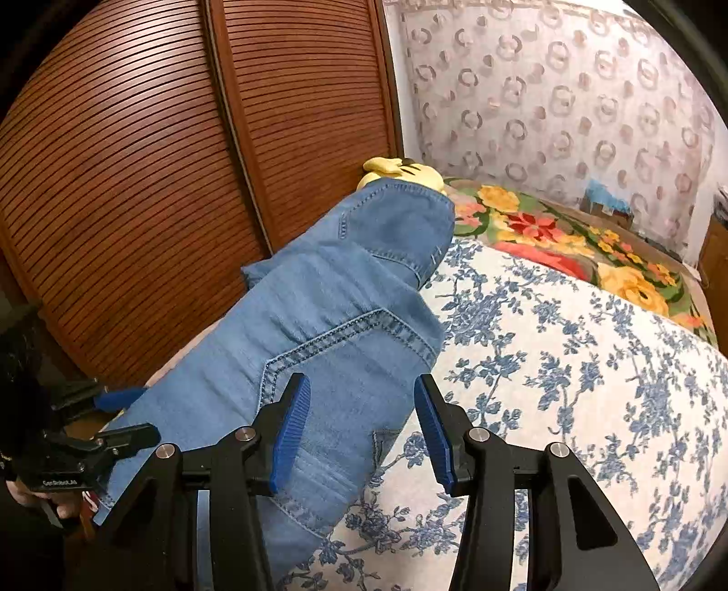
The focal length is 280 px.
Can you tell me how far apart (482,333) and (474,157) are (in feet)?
6.197

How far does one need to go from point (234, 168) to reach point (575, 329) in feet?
2.779

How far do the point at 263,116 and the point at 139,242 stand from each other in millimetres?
483

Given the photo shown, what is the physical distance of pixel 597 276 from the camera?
71.0cm

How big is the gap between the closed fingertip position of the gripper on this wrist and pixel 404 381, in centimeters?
11.1

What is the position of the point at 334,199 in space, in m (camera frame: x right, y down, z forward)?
(-0.107, -0.392, 0.990)

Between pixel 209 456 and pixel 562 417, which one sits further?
pixel 562 417

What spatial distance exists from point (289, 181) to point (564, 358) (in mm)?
849

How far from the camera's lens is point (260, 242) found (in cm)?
85.4

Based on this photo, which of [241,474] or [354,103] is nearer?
[241,474]

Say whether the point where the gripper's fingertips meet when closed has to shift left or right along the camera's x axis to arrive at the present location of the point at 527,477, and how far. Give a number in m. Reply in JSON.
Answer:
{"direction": "right", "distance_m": 0.048}

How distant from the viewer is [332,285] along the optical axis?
255mm

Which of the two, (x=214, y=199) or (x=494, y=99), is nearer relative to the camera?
(x=214, y=199)

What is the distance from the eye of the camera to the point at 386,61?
0.876 metres

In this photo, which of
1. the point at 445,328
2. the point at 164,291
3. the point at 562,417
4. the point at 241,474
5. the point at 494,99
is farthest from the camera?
the point at 494,99

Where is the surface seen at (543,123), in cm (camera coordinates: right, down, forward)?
(110.0, -113.4, 124.2)

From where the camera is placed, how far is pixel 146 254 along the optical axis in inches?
22.53

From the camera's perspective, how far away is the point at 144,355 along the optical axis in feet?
2.092

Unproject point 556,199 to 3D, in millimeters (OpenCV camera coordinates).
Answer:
(1265, -713, 1490)

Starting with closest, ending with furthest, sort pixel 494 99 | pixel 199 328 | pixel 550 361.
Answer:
pixel 550 361, pixel 199 328, pixel 494 99

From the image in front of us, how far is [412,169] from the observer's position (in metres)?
1.075

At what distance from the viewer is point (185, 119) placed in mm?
507

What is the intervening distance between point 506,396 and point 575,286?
8.04 inches

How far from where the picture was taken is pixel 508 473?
0.202 ft

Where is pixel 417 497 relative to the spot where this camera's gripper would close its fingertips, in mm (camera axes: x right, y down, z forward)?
(39, 107, 53)

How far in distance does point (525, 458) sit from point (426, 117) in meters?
2.210

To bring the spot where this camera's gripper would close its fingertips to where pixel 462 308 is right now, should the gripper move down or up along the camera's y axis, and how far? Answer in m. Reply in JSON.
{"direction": "up", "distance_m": 0.036}
